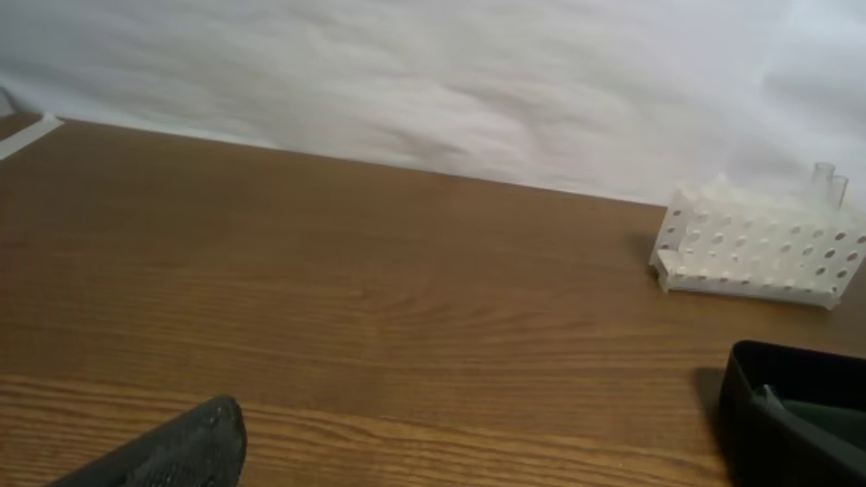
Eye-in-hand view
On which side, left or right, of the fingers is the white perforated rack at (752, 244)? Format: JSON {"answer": "right"}
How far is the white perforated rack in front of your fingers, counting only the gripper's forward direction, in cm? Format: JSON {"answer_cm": 35.5}
